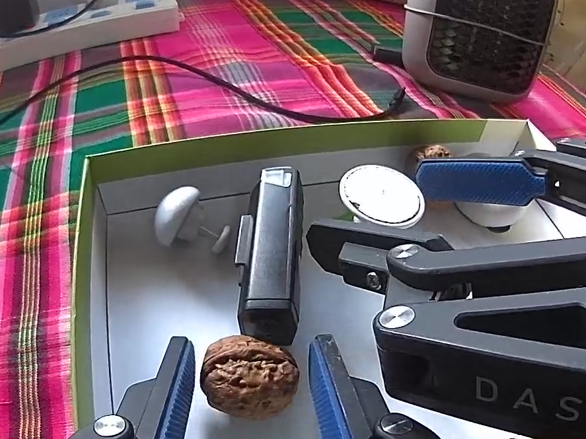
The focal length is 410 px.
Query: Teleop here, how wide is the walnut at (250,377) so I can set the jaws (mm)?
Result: 28
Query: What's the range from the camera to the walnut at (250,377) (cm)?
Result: 10.9
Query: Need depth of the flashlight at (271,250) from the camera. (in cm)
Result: 13.6
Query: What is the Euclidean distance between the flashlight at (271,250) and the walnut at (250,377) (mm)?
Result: 45
